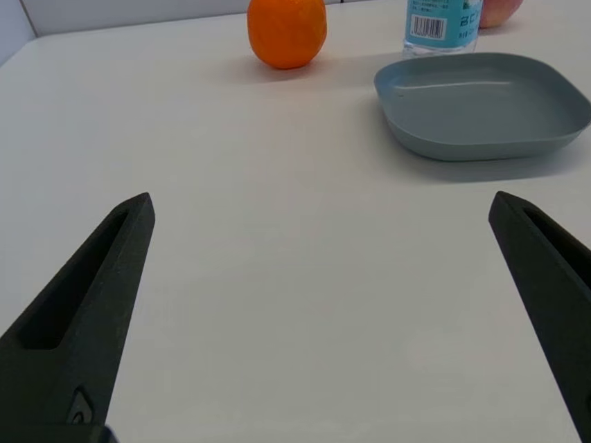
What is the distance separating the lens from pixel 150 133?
0.361 metres

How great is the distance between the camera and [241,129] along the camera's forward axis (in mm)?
352

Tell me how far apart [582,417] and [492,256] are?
0.155 metres

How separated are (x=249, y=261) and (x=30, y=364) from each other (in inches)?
6.84

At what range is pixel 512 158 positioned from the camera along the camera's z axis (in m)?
0.288

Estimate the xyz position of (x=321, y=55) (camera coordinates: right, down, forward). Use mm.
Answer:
(26, -168, 453)

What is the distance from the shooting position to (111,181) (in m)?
0.313

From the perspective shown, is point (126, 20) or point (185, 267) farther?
point (126, 20)

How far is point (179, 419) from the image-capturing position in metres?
0.179

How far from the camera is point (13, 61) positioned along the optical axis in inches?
20.57

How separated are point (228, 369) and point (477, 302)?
0.118 m

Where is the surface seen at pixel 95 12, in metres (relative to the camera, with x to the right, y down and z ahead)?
(-0.259, -0.270, 0.576)

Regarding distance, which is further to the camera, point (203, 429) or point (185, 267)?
point (185, 267)

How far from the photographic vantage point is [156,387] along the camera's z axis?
0.625 feet

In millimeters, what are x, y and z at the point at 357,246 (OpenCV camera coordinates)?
(34, 13, 245)

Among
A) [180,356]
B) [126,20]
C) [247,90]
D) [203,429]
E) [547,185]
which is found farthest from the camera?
[126,20]

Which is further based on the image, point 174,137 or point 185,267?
point 174,137

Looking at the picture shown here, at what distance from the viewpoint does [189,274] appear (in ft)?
0.784

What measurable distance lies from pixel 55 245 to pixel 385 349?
0.660 feet

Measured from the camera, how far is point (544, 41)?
432 mm

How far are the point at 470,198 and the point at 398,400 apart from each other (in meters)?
0.138

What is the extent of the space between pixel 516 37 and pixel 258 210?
34.8cm

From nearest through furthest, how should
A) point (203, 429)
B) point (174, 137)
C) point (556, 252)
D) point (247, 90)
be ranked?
point (556, 252)
point (203, 429)
point (174, 137)
point (247, 90)
